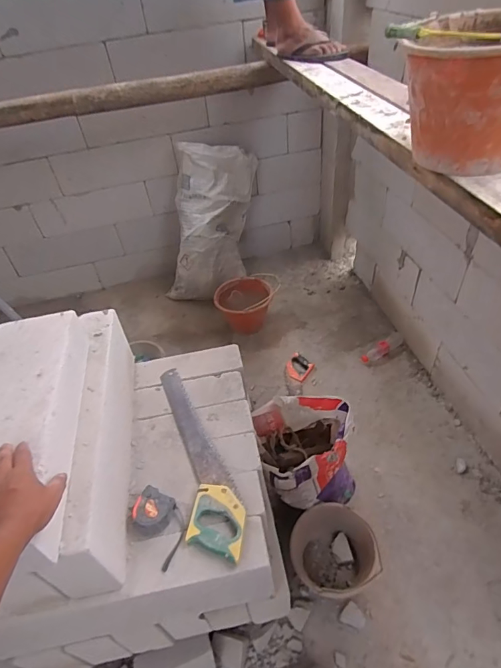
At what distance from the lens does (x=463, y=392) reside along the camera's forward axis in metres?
1.574

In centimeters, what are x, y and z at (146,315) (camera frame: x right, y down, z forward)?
(-59.8, -10.9, 234.8)

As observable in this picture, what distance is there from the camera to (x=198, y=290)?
221.2 centimetres

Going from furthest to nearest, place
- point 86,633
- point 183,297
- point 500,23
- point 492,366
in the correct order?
point 183,297 → point 492,366 → point 86,633 → point 500,23

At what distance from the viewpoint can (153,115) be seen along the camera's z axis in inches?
74.20

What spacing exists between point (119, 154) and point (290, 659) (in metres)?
2.126

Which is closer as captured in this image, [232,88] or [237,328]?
[232,88]

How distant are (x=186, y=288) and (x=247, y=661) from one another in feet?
5.418

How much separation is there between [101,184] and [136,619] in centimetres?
190.7

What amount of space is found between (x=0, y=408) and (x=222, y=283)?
153.3 cm

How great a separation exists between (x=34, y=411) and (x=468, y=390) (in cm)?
145.9

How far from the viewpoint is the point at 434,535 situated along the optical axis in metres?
1.335

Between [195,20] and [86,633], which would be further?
[195,20]

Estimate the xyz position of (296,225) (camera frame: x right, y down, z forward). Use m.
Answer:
(0.280, -0.668, 2.510)

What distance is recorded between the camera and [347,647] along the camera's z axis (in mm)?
1123

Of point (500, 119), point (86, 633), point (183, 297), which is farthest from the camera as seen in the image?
point (183, 297)

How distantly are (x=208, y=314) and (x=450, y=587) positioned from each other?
1.604 m

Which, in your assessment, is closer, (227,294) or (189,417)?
(189,417)

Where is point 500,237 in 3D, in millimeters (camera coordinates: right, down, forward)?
(381, -148, 623)

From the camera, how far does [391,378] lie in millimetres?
1814

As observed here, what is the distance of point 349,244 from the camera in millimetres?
2424

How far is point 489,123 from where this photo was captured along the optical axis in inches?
24.33

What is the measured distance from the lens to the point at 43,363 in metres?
0.786
